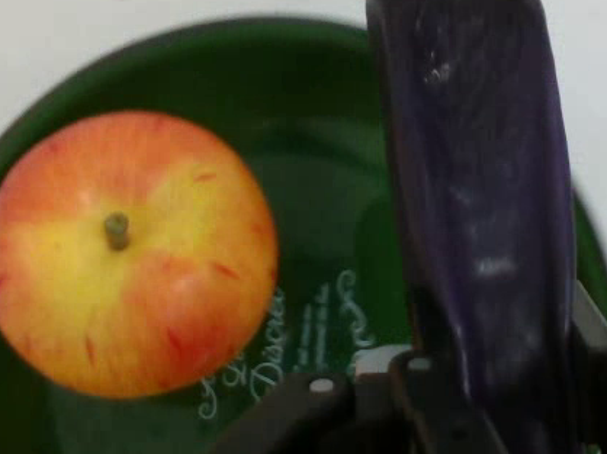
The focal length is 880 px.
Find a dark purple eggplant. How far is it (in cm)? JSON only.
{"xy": [481, 176], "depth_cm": 17.4}
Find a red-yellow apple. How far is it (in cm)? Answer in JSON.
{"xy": [128, 254], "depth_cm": 23.4}
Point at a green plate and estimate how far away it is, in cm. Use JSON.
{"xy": [328, 74], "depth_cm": 29.8}
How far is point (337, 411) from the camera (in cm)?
14.0
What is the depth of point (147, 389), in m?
0.245
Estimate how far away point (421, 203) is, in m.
0.176
